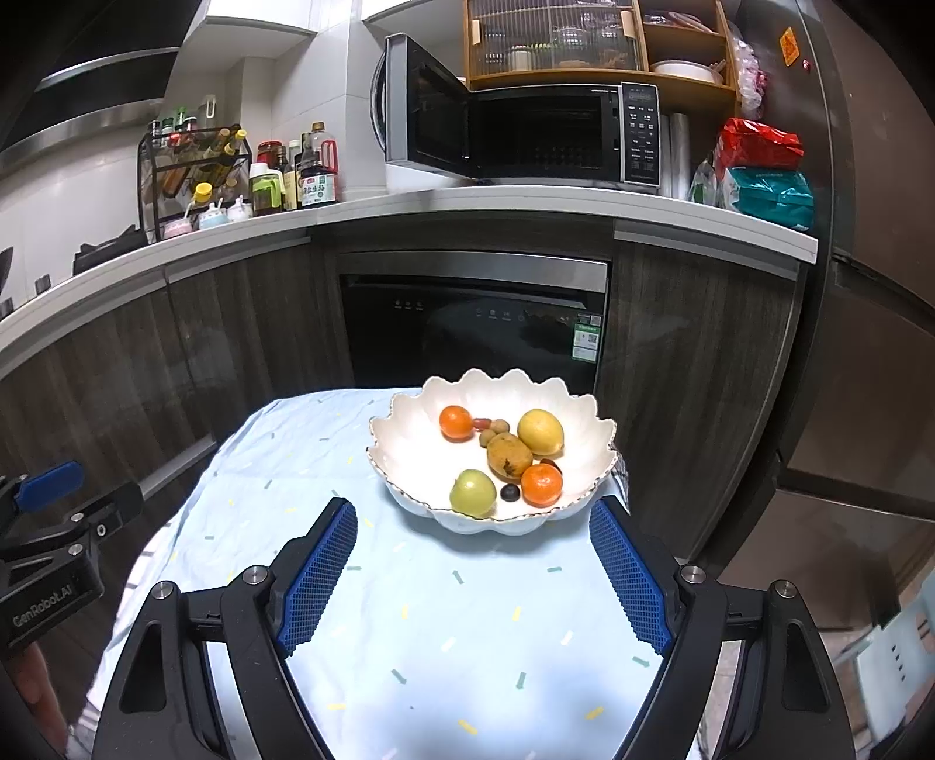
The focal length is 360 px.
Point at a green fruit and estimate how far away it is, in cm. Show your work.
Pixel: (472, 497)
Edges: (453, 486), (495, 500)
Size in the image = √((495 − 453)² + (500 − 486)²) = 44 px
Real size ≈ 4.3 cm
Distance = focal length × real size / size in the image = 360 × 4.3 / 44 = 35.2 cm
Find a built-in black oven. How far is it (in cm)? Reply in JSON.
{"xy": [423, 315], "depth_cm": 70.9}
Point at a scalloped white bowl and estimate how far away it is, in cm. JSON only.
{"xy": [420, 465], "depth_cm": 43.3}
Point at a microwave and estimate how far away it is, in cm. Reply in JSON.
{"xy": [595, 135], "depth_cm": 60.2}
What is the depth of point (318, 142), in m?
0.663
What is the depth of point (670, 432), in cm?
58.2
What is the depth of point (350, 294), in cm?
76.9
